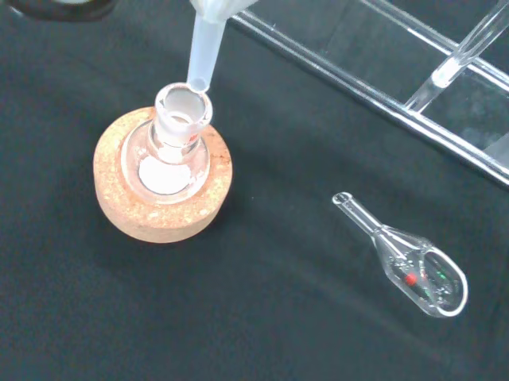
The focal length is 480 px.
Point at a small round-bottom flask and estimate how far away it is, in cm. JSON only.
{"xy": [165, 158], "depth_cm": 26.1}
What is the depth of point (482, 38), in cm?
36.6
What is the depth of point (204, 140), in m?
0.292
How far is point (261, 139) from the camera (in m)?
0.342
